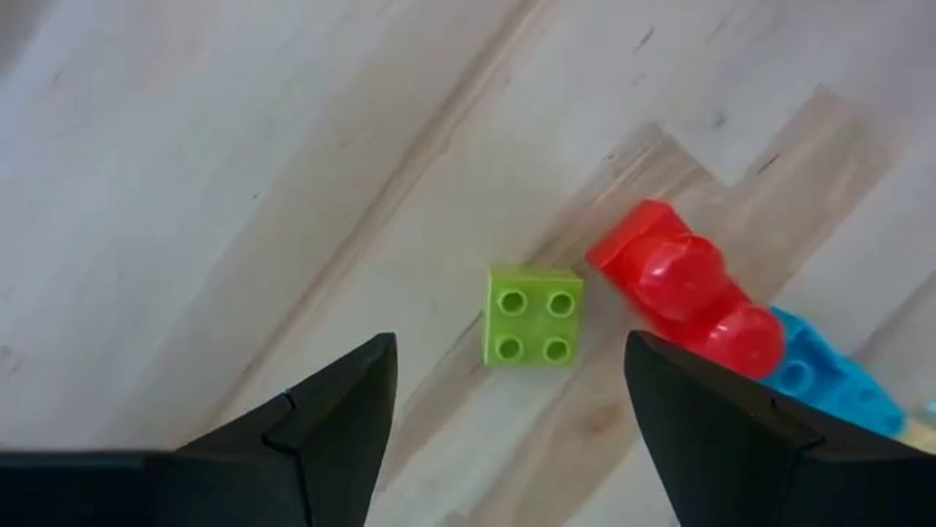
the small lime-green studded plastic brick at (534,297) horizontal side vs hand - right
the small lime-green studded plastic brick at (534,297) along-axis distance ahead of gripper - 2.0 inches
